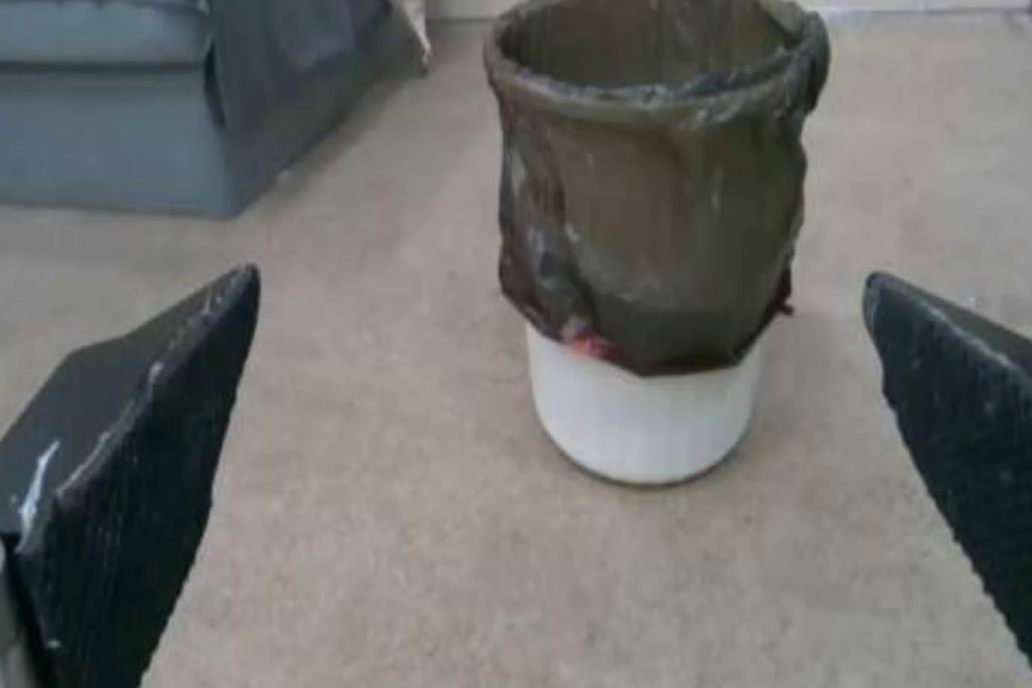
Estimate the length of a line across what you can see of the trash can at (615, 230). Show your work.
Actual span ≈ 20.6 cm
Endpoints: (501, 230), (799, 230)
Apparent span = 799 - 501 = 298 px
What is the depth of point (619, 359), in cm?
50.3
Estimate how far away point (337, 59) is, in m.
1.076
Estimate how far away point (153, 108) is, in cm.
90.4
